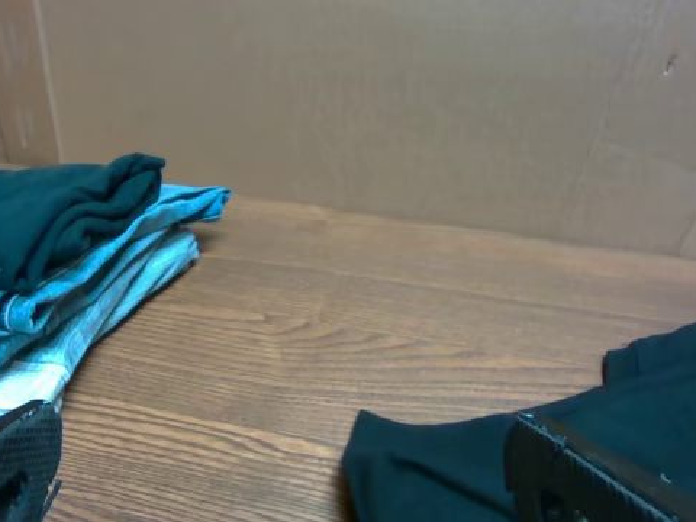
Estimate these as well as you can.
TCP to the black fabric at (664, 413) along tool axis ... 0.166 m.
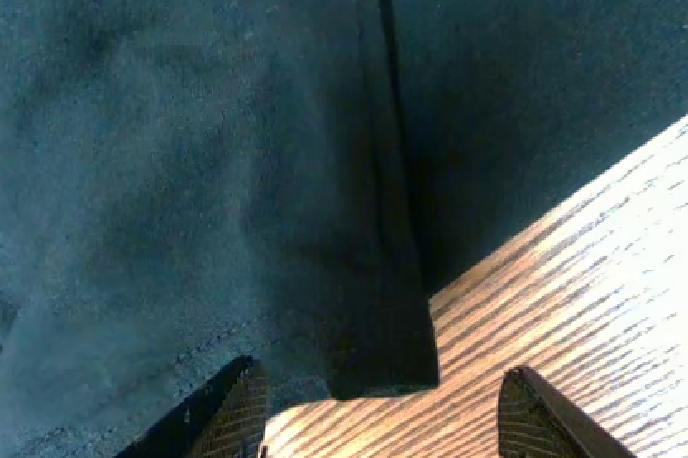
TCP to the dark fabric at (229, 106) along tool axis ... 0.030 m.
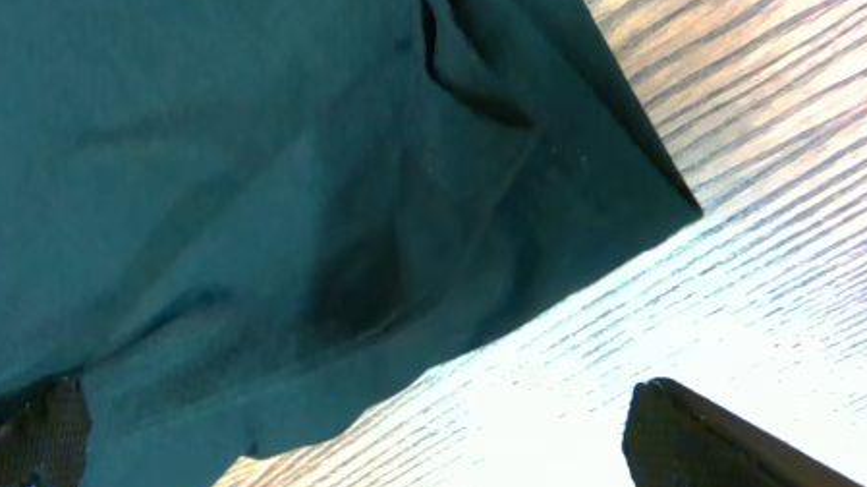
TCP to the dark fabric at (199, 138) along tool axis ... 0.136 m.
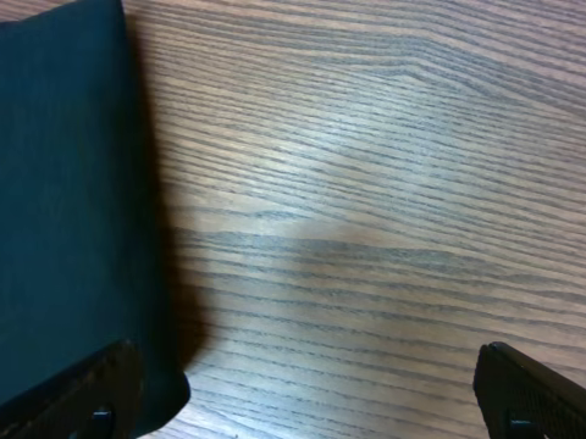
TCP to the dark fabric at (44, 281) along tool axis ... 0.100 m.
